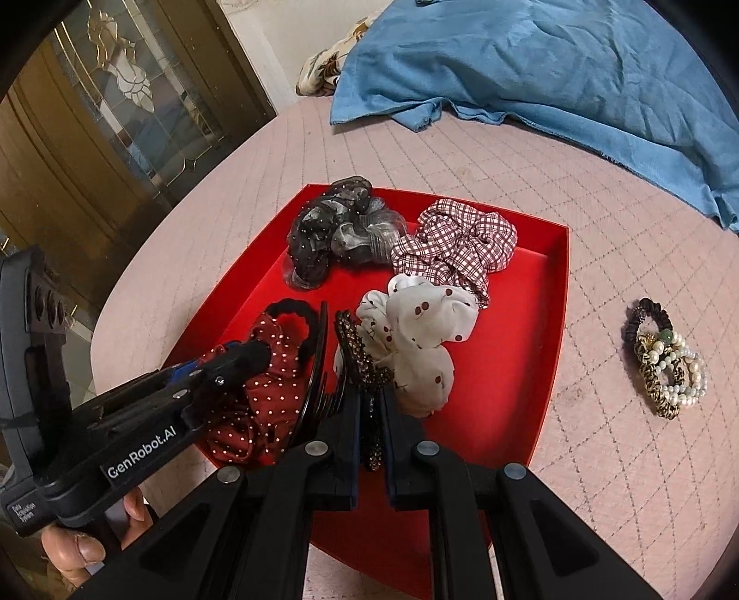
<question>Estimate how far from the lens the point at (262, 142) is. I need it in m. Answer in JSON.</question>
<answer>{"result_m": 0.495}</answer>
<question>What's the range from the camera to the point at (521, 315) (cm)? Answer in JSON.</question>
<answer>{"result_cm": 16.6}</answer>
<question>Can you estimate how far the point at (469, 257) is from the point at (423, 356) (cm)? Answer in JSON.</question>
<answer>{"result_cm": 7.6}</answer>
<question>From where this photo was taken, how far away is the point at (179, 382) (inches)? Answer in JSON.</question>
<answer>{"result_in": 4.1}</answer>
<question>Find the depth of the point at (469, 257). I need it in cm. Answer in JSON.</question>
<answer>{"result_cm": 16.5}</answer>
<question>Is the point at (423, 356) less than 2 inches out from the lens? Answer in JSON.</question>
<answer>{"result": false}</answer>
